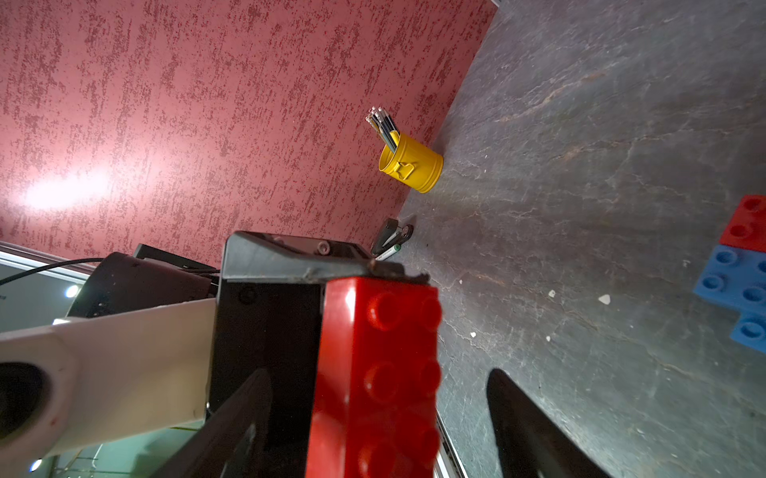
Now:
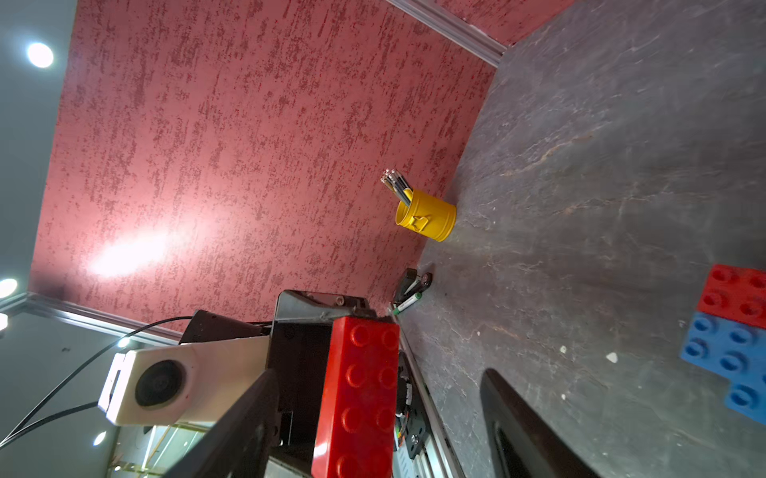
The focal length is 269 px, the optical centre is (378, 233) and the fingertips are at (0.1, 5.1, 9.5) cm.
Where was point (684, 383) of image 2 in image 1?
[681, 321]
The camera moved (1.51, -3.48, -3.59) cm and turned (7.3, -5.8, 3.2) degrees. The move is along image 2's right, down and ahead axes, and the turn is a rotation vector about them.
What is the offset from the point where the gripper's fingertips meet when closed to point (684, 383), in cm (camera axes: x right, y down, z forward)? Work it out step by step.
Same point in image 1: (681, 321)
Lens distortion: small
Without the rotation = (681, 321) rotated by (-7.3, 5.8, -3.2) degrees = (777, 355)
Disparity in x = 777 - 684 = 93 px
Pixels from centre = 777 - 378 = 399 px
Depth = (focal length * move right - pixels from centre * move ahead) / disparity = (269 * 1.51 - 399 * (-3.59)) / 93 = (406.19 - (-1432.41)) / 93 = 1838.6 / 93 = 19.8 cm
Right of the camera ≈ 22.7 cm
Down from the camera ≈ 10.3 cm
From the fingertips = (right, down, depth) - fingertips = (22.7, 10.3, 19.8) - (0.1, 5.1, 9.5) = (22.6, 5.2, 10.3) cm
Between the fingers? no
